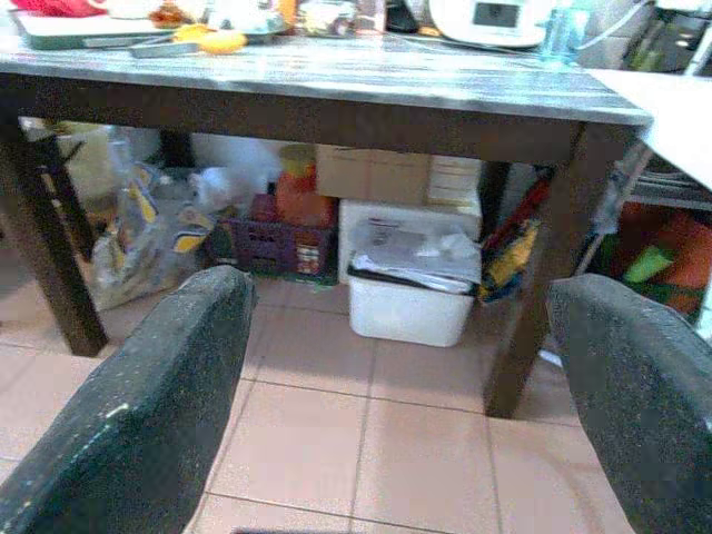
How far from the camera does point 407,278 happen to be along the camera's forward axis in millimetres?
1021

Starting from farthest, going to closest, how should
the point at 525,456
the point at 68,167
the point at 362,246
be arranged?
the point at 68,167 → the point at 362,246 → the point at 525,456

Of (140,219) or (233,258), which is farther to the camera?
(233,258)

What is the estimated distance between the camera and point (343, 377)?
42.00 inches

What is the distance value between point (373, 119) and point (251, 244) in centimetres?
76.6

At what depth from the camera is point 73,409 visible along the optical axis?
58 millimetres

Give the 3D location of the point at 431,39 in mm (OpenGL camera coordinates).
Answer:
(161, 464, -962)

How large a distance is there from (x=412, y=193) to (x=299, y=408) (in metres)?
0.59

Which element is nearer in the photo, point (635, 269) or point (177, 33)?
point (177, 33)

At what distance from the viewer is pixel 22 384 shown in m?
1.01

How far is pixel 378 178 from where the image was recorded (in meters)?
1.17

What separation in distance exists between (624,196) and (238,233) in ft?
3.19

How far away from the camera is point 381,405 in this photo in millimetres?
1010

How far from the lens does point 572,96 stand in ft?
2.05

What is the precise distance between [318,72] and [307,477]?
0.73 m

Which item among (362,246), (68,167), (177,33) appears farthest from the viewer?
(68,167)

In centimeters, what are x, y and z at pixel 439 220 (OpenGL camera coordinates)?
(21.8, 9.8, -117.0)

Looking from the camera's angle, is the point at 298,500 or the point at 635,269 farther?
the point at 635,269

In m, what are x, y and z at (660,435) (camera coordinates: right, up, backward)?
(0.045, -0.026, -0.067)

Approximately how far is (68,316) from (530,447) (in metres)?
1.04

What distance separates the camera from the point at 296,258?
52.47 inches

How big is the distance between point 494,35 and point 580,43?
0.16 m

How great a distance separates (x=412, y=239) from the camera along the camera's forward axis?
1094mm
